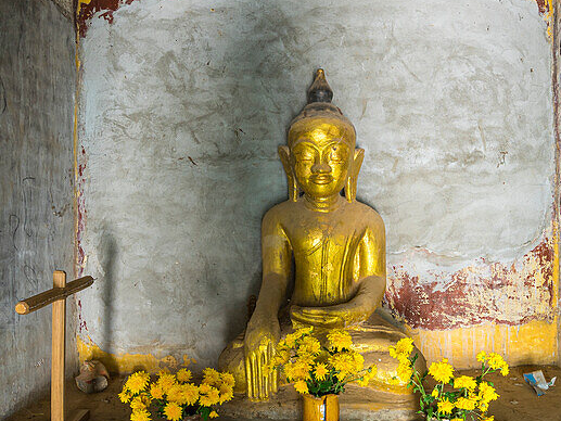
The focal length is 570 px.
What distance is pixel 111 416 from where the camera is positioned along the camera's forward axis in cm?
366

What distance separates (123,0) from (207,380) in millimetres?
2798

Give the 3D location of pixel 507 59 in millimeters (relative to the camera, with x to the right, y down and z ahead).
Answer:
(1689, -1123, 3948)

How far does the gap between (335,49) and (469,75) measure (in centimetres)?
101

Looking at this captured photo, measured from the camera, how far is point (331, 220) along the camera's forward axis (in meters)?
3.71

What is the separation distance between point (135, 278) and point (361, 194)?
1.75m

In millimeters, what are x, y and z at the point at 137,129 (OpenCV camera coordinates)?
(-1026, -605, 4232)

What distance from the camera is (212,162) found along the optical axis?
4.21 metres

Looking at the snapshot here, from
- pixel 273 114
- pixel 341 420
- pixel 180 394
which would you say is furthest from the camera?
pixel 273 114

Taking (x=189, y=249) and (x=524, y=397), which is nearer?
(x=524, y=397)

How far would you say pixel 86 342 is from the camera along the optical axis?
4390 millimetres

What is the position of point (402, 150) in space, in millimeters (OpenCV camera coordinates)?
(909, -450, 4097)

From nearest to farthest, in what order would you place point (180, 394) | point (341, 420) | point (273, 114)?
point (180, 394), point (341, 420), point (273, 114)

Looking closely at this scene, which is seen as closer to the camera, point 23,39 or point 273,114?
point 23,39

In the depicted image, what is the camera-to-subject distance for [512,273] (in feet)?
13.5

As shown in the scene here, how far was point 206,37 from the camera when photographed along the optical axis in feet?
13.5

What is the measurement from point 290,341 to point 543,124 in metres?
2.55

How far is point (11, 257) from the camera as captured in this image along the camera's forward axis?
3.47m

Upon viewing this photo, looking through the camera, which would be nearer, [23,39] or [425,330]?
[23,39]

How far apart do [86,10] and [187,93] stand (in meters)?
0.95

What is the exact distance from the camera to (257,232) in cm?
423

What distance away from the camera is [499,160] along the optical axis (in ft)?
13.2

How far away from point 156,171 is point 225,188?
510 mm
